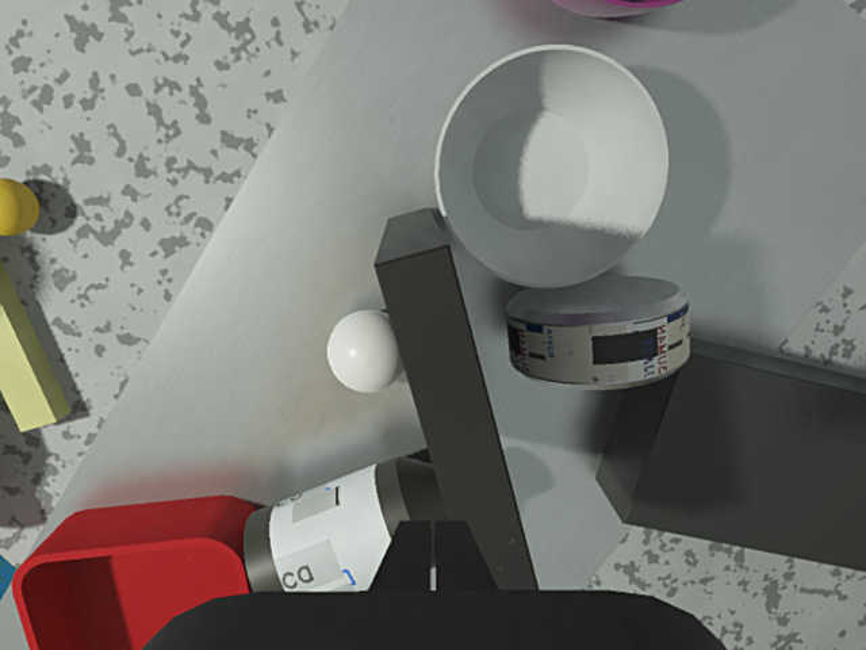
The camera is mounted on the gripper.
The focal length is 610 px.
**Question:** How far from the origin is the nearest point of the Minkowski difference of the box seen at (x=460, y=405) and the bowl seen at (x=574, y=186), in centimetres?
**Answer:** roughly 0.4 cm

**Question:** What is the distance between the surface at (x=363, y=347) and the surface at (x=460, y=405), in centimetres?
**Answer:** roughly 12.9 cm

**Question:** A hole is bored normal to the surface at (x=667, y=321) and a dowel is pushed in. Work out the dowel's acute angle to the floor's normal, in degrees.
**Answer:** roughly 30 deg

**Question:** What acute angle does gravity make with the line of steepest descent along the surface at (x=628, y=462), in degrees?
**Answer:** roughly 0 deg

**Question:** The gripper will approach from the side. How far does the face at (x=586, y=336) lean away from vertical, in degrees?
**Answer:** roughly 68 deg

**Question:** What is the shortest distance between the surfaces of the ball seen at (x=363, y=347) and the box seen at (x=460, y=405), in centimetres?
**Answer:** roughly 0.6 cm

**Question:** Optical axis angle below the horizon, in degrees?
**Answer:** roughly 76 deg

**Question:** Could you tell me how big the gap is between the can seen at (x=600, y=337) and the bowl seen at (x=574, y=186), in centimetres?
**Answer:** roughly 0.7 cm

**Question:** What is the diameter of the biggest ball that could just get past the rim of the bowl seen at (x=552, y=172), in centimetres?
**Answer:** roughly 10.1 cm

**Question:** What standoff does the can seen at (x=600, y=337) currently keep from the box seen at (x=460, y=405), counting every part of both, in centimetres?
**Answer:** roughly 1.9 cm

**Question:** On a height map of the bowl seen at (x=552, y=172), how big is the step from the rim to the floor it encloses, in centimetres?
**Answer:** roughly 4.7 cm

